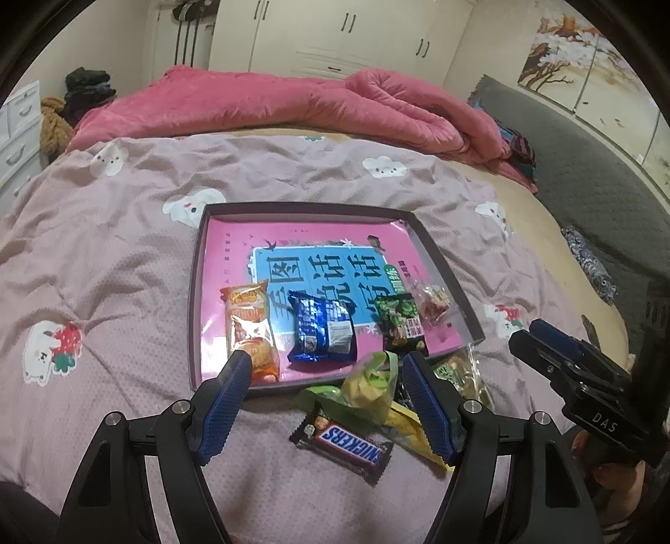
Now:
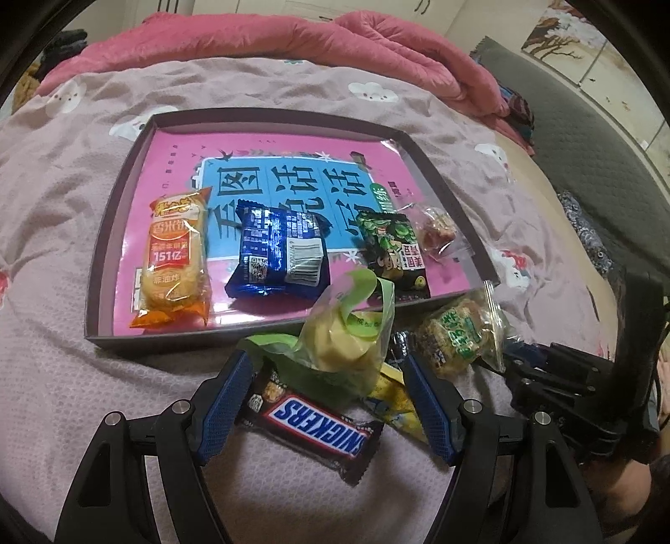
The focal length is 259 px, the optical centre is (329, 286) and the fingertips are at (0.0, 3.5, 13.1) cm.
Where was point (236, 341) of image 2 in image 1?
[298, 391]
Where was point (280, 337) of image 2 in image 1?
[328, 388]
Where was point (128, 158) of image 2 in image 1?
[196, 249]
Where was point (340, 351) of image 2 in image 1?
[365, 396]
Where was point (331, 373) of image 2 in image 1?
[359, 409]
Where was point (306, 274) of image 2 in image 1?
[341, 346]
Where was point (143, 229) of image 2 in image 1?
[216, 309]
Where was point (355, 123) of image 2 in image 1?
[370, 209]
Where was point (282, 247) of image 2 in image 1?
[324, 328]
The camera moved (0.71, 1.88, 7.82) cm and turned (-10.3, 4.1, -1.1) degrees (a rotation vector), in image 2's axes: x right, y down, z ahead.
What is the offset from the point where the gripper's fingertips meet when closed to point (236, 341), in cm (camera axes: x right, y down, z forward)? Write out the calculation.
Same point in image 1: (298, 391)
Lens distortion: small
Without the rotation = (298, 391) rotated by (10.3, -4.1, 1.1) degrees = (280, 340)
Shift in x = 280 - 236 = 44 px
Pixels from centre = 280 - 329 = -49 px
Depth = (focal length * move right - pixels from centre * move ahead) / shift = (259 * 0.71 - (-49) * 7.82) / 44 = (183.89 - (-383.18)) / 44 = 567.07 / 44 = 12.9 cm
Right of the camera ≈ -4.9 cm
Down from the camera ≈ 2.9 cm
From the fingertips = (right, down, depth) - fingertips = (-4.9, 2.9, 12.9) - (0.0, 3.5, 13.1) = (-4.9, -0.6, -0.2) cm
Between the fingers? maybe
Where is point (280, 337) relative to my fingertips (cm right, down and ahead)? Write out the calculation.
Same point in image 1: (328, 388)
Lens distortion: small
Without the rotation = (328, 388) rotated by (10.3, -4.1, 1.1) degrees = (308, 337)
Shift in x = 308 - 280 = 28 px
Pixels from centre = 308 - 329 = -21 px
Depth = (focal length * move right - pixels from centre * move ahead) / shift = (259 * 0.71 - (-21) * 7.82) / 28 = (183.89 - (-164.22)) / 28 = 348.11 / 28 = 12.4 cm
Right of the camera = (x - centre x) * depth / focal length = (280 - 329) * 12.4 / 259 = -2.3 cm
Down from the camera = (y - centre y) * depth / focal length = (337 - 286) * 12.4 / 259 = 2.4 cm
From the fingertips = (right, down, depth) - fingertips = (-2.3, 2.4, 12.4) - (0.0, 3.5, 13.1) = (-2.3, -1.1, -0.7) cm
Between the fingers? maybe
